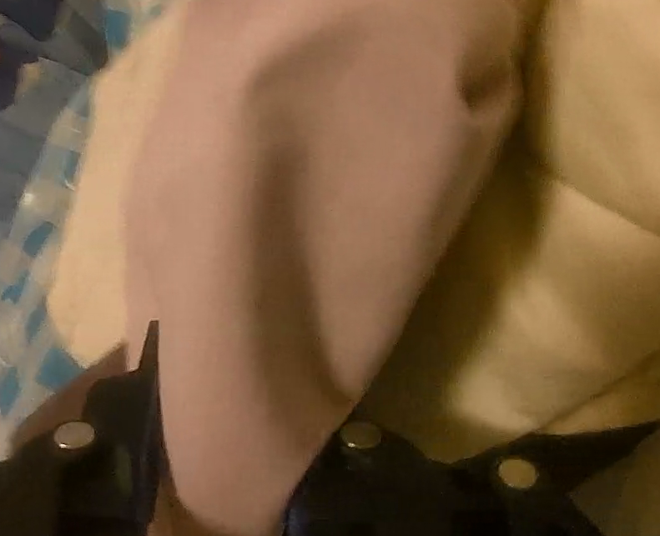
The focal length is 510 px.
### How far back from the lens is point (239, 376)? Tell me briefly.
Looks like 75 millimeters.

### From the camera, how far is point (66, 317)? Tell me briefly.
Close to 349 millimeters.

### Between point (285, 370) and point (125, 142), what's the distance? Tell me briefly.
303 millimeters or so.

### I'm trying to figure out if point (125, 142) or point (412, 469) is closer to the camera. Which? Answer in a sentence.
Point (412, 469) is in front.

### Say the depth of point (109, 232). Answer in a sentence.
It's about 310 millimeters away.

